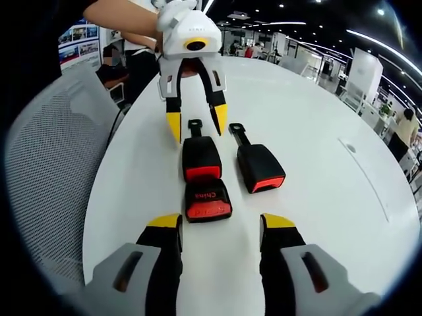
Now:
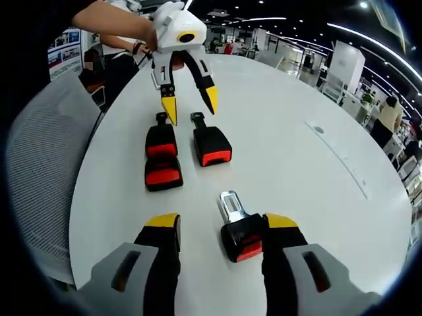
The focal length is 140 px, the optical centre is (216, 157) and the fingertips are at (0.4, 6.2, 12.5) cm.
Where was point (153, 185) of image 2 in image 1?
[196, 218]
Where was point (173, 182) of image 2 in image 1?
[222, 215]
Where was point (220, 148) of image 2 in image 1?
[273, 173]
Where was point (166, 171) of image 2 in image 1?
[213, 203]
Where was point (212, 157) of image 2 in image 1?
[264, 184]
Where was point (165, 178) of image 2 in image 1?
[212, 211]
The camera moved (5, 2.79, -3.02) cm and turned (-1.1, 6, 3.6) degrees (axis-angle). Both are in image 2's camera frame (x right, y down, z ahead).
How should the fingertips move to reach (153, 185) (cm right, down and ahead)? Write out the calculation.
Match in image 1: (196, 218)
Lens distortion: small
Without the rotation = (196, 218) rotated by (1.1, -6, -3.6) degrees = (185, 218)
Disparity in y = 218 − 185 = 33 px
Pixels from centre = 218 − 157 = 61 px
Depth = (focal length × move down − pixels from centre × move ahead) / disparity = (140 × 2.79 − 61 × (-3.02)) / 33 = (390.6 − (-184.22)) / 33 = 574.82 / 33 = 17.4 cm
Right of the camera ≈ -8.5 cm
Down from the camera ≈ 3.8 cm
Offset = (right, down, depth) − fingertips = (-8.5, 3.8, 17.4) − (0.4, 6.2, 12.5) = (-8.9, -2.4, 4.9) cm
Would closing now pinch that exact spot? no
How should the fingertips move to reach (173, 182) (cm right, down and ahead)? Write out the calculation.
Match in image 1: (222, 215)
Lens distortion: small
Without the rotation = (222, 215) rotated by (1.1, -6, -3.6) degrees = (211, 212)
Disparity in x = 211 − 173 = 38 px
Pixels from centre = 211 − 216 = -5 px
Depth = (focal length × move right − pixels from centre × move ahead) / disparity = (140 × 5 − (-5) × (-3.02)) / 38 = (700 − 15.1) / 38 = 684.9 / 38 = 18.0 cm
Right of the camera ≈ -5.7 cm
Down from the camera ≈ 3.3 cm
Offset = (right, down, depth) − fingertips = (-5.7, 3.3, 18.0) − (0.4, 6.2, 12.5) = (-6.1, -2.9, 5.5) cm
Would closing now pinch that exact spot? no
